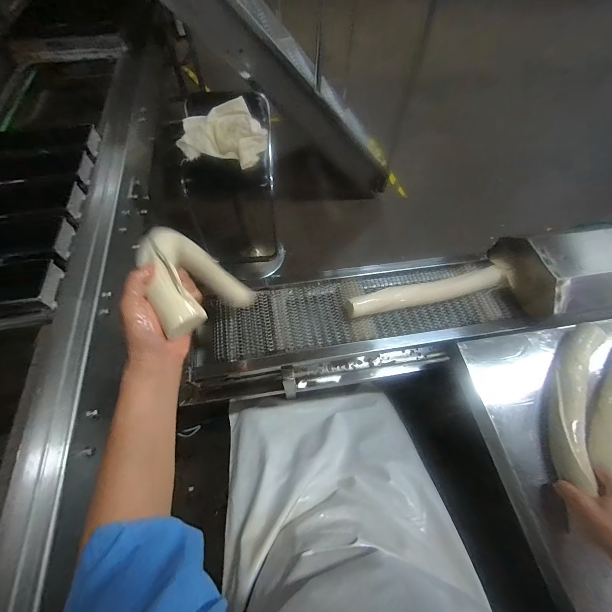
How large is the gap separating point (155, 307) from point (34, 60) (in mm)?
1282

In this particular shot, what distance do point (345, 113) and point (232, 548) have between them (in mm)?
2133

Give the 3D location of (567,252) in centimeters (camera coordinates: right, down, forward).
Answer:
(73.5, -14.9, 79.8)

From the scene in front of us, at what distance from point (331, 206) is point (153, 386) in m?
1.617

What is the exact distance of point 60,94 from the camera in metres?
1.021

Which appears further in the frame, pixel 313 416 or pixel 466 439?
pixel 313 416

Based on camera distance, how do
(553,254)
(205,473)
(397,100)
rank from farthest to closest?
(397,100) > (205,473) > (553,254)

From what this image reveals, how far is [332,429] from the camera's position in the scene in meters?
0.658

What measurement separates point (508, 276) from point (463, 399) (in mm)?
284

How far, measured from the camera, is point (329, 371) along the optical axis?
0.707 meters

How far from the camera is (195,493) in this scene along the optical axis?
1.125 m

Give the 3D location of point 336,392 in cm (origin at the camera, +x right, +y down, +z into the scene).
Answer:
(8.3, 23.1, 76.0)

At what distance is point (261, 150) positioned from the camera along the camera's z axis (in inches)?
42.83

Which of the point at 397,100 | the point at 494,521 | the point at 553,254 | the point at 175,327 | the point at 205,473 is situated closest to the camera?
the point at 175,327

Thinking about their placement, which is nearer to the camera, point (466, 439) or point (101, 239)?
point (466, 439)

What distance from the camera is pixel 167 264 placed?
344mm

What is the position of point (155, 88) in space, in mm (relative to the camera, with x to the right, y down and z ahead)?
(-648, -939, 1226)

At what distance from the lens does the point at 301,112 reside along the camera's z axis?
4.602ft

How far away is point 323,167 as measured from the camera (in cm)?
163.9

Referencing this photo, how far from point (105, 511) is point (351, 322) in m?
0.478

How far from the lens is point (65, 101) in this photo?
103.1 centimetres

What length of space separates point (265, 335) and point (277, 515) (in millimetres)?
322

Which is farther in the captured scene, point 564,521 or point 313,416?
point 313,416
